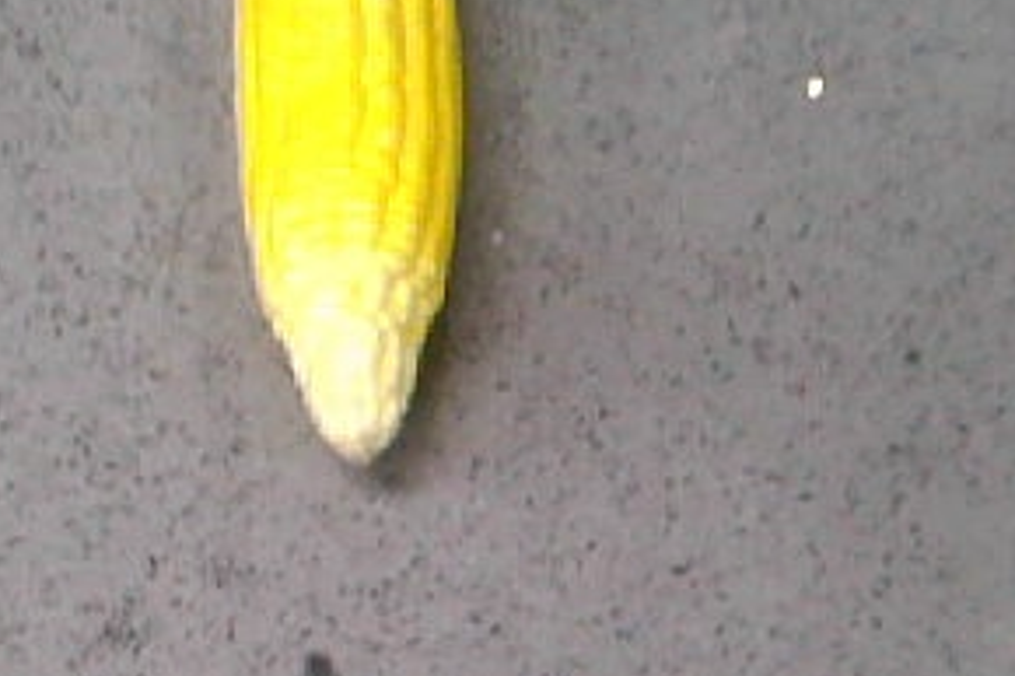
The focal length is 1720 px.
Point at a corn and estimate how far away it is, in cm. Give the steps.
Location: (351, 96)
Opposite edges: (239, 115), (460, 115)
Size in the image = 460 − 239 = 221 px
Physical size ≈ 4.5 cm
Depth = focal length × physical size ÷ size in the image = 1720 × 4.5 ÷ 221 = 35.0 cm
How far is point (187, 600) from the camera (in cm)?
32.1
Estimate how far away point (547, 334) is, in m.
0.358
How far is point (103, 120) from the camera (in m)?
0.400
